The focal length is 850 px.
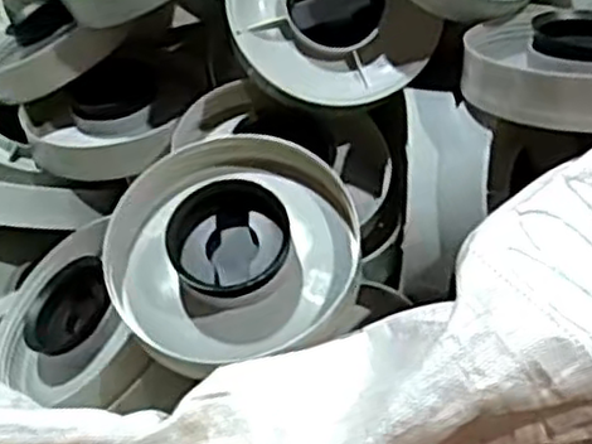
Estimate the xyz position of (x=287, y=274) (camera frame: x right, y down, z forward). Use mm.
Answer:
(-5, 32, 530)

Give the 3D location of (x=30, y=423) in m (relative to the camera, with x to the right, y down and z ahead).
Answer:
(-0.138, 0.105, 0.451)

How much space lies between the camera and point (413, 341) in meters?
0.469

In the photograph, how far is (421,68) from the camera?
24.16 inches

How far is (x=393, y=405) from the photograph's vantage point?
41.2 centimetres

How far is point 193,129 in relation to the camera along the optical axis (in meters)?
0.654

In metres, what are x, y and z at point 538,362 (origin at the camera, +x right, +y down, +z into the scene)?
(0.120, 0.069, 0.418)

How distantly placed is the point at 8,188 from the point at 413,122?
347mm

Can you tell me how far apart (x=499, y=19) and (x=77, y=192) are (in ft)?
1.199

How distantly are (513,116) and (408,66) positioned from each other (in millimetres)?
121

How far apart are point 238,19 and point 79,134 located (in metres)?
0.184

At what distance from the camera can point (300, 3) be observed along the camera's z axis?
2.065 ft

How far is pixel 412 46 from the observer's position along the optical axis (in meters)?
0.617

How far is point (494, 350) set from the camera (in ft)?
1.361

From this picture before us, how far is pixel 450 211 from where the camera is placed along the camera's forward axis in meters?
0.539

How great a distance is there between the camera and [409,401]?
0.411 meters

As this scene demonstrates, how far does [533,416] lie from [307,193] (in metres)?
0.200
